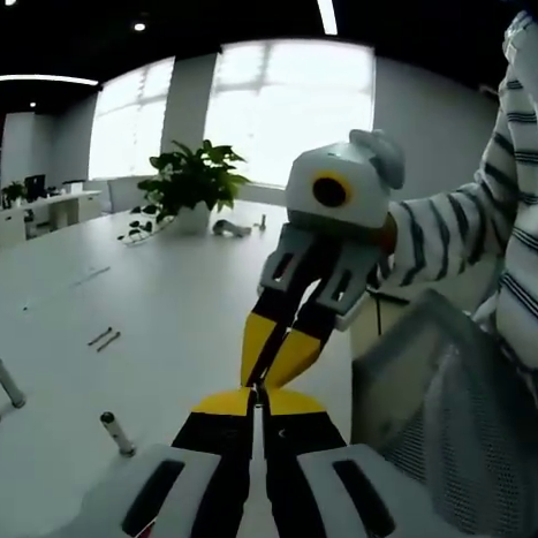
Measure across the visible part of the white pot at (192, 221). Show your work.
True size ≈ 13.0 cm
Opposite edges: (175, 218), (209, 218)
Apparent size = 209 − 175 = 34 px
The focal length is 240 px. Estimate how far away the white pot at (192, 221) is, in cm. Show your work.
Depth = focal length × true size / apparent size = 240 × 13.0 / 34 = 91.8 cm
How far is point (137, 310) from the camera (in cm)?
40.4
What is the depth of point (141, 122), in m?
2.662
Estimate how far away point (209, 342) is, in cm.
35.5
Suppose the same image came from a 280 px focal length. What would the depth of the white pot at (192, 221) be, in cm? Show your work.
Depth = focal length × true size / apparent size = 280 × 13.0 / 34 = 107.1 cm
